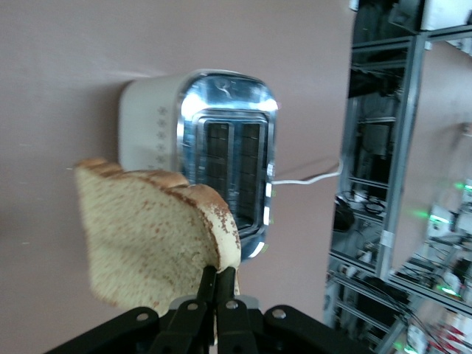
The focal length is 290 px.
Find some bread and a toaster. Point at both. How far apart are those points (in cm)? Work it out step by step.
Bread: at (156, 228), depth ≈ 16.8 cm
Toaster: at (202, 125), depth ≈ 29.7 cm
Offset in the image plane ≈ 8.5 cm
Depth offset = 29.7 − 16.8 = 12.9 cm
Straight-line distance = √(offset in the image plane² + depth offset²) = √(8.5² + 12.9²) = 15.4 cm
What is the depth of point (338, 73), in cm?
77.5
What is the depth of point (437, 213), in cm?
178.9
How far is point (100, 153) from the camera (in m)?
0.408
